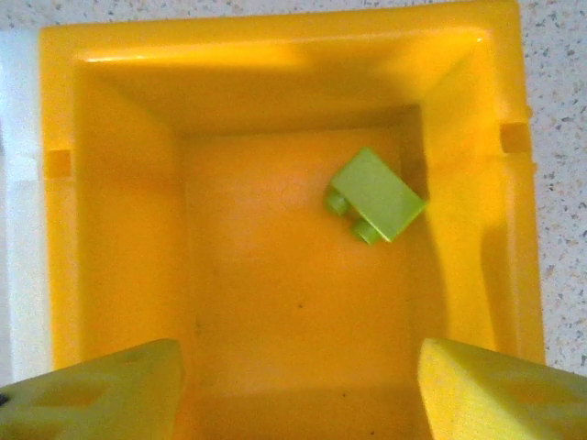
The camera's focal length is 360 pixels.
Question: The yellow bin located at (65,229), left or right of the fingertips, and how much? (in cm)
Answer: 5.8 left

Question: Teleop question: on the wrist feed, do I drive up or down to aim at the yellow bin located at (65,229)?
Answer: up

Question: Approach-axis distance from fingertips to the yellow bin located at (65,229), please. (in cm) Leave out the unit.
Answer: 1.0

